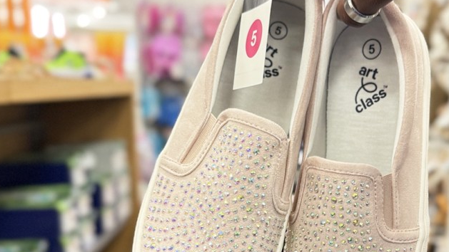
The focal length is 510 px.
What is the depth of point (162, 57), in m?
3.27
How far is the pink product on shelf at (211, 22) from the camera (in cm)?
330.9
